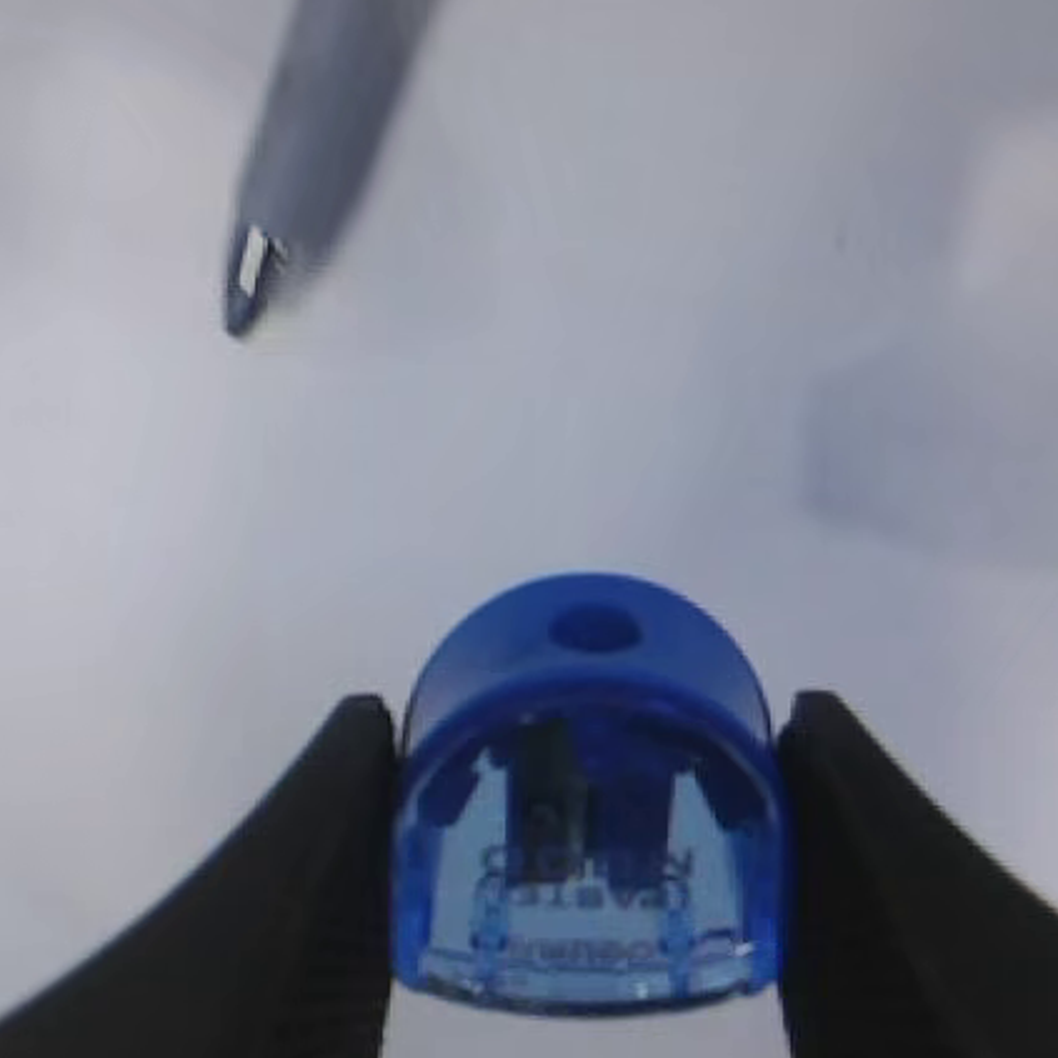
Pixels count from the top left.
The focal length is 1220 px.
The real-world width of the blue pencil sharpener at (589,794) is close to 32 mm.
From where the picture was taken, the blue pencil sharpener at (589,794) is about 103 mm away.
